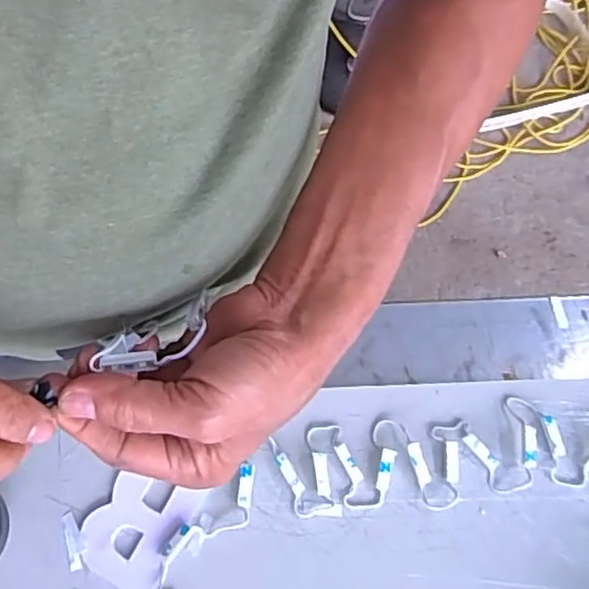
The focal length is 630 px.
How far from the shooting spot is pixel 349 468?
1.437 feet

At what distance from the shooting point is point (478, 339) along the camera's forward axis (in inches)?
19.53

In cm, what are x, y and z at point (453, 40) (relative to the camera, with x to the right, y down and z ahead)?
(7.5, -12.5, 30.9)

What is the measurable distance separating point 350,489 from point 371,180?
0.721 ft

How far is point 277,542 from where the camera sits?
0.420 metres

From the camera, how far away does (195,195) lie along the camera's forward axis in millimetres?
261

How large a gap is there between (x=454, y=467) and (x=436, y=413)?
3.6cm

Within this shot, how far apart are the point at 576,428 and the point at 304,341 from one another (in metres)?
0.274

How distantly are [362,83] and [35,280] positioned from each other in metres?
0.189

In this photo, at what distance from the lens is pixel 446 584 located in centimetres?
42.9

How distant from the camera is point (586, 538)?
0.456 meters

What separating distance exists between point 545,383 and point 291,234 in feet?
0.869

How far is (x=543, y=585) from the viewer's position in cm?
44.2

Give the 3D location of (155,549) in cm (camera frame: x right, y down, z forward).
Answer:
(-9.0, 15.6, 40.2)

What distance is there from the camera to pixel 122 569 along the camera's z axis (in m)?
0.397

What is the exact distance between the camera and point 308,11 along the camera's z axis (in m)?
0.249

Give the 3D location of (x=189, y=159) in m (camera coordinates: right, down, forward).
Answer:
(-0.045, -0.057, 0.255)
